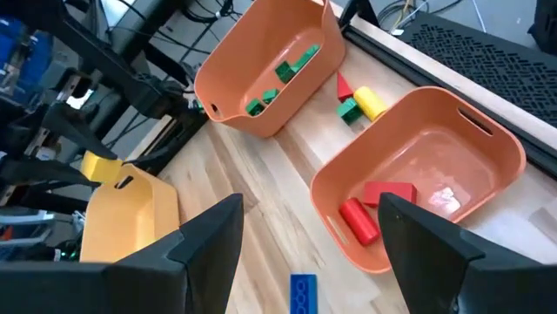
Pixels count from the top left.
Prompt: how much deeper in the frame is the spot at (266, 166) than the spot at (467, 162)
Options: 9.4 cm | 19.3 cm
Response: 19.3 cm

Prompt: Say which is nearer to the lens: the spot at (448, 198) or the spot at (506, 148).
Options: the spot at (506, 148) | the spot at (448, 198)
Response: the spot at (506, 148)

Prompt: which of the spot at (497, 171) and the spot at (314, 248) does the camera see from farther away
Options: the spot at (497, 171) | the spot at (314, 248)
Response: the spot at (314, 248)

